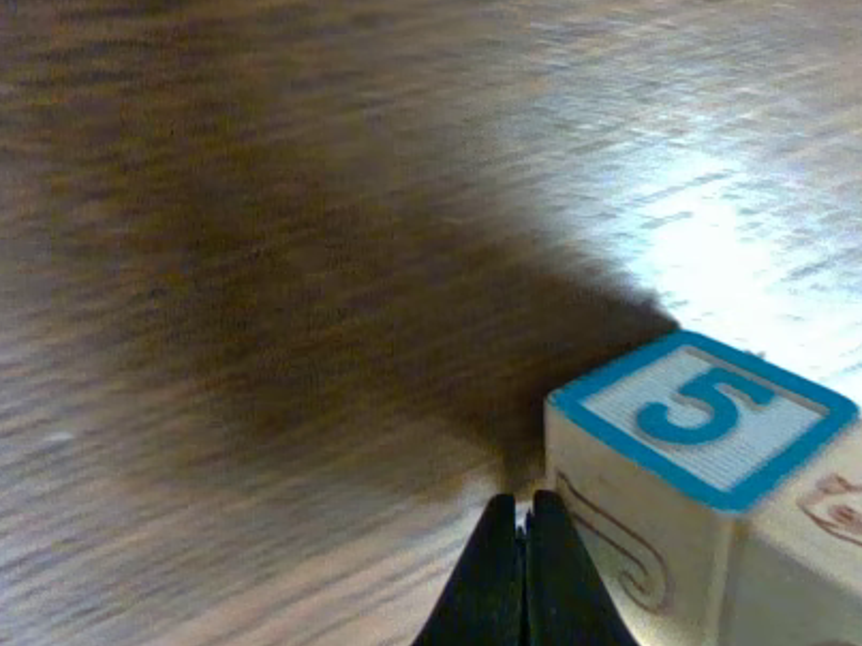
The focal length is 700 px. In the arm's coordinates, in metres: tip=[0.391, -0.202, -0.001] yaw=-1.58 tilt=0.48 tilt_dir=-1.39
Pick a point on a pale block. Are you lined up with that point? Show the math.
Pale block: at (685, 428)
Spot straight below the gripper: (499, 494)
Offset right in the image ≈ 0.017 m
Offset up in the image ≈ 0.018 m
Image right, in the arm's axes = (cos(yaw), sin(yaw)) = (cos(-1.58), sin(-1.58)) = (-0.009, -1.000)
Image up, in the arm's axes = (-sin(yaw), cos(yaw)) = (1.000, -0.009)
Move = offset right · image right + offset up · image up = 0.017 · (-0.009, -1.000) + 0.018 · (1.000, -0.009) = (0.018, -0.017) m
Goal = tip + move = (0.391, -0.202) + (0.018, -0.017) = (0.409, -0.219) m
Length of the move = √(0.018² + (-0.017)²) = 0.025 m
Lined up (within 0.02 m)? 0.025 ≥ 0.02, so no
